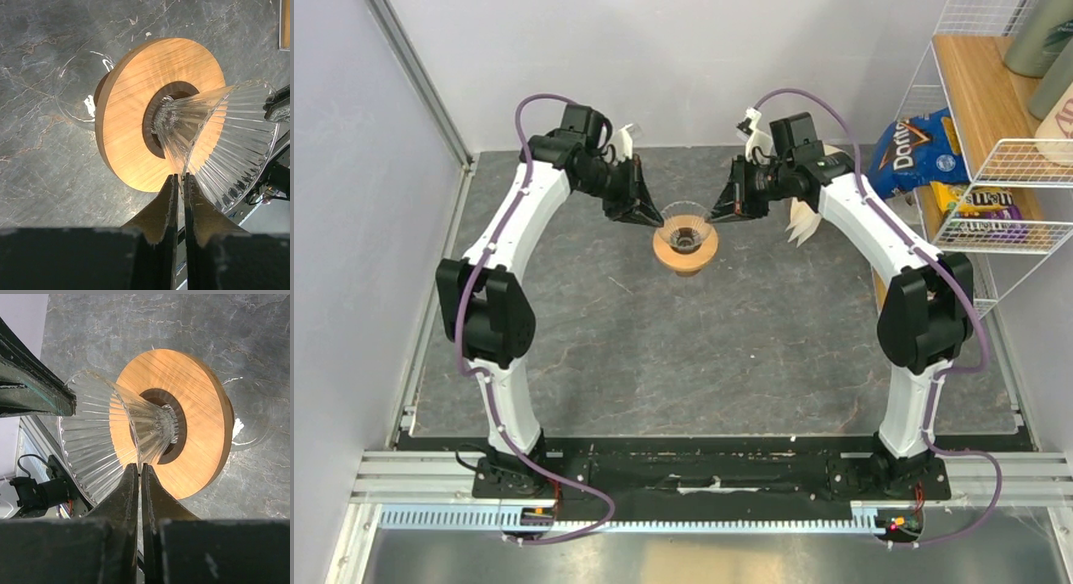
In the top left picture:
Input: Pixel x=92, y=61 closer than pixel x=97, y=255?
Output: No.
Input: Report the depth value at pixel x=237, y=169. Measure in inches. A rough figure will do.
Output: 7
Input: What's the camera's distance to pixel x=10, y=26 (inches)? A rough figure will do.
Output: 10
